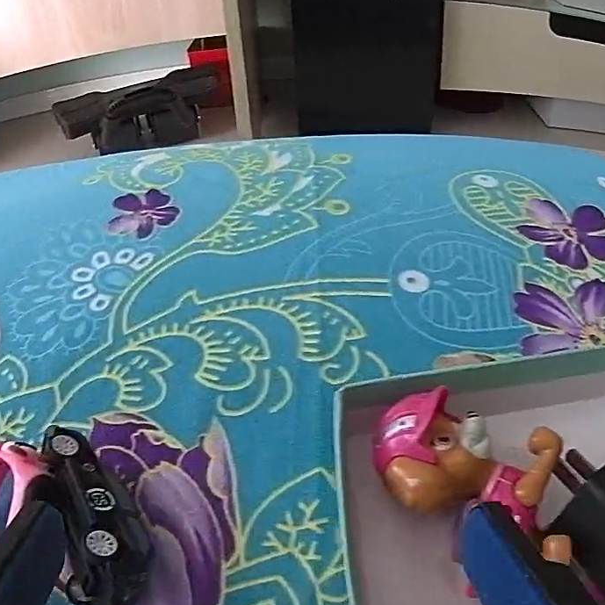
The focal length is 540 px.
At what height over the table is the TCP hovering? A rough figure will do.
Approx. 6 cm.

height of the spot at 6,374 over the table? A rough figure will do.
Approx. 0 cm.

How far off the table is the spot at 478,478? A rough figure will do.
Approx. 3 cm.

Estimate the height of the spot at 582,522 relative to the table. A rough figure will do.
Approx. 3 cm.

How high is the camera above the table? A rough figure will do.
Approx. 18 cm.

